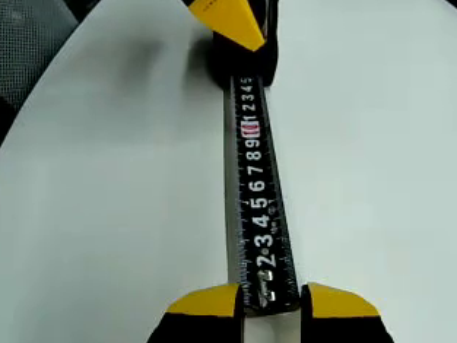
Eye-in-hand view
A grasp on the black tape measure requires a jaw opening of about 0.026 m.
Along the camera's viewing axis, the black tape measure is 0.144 m out.
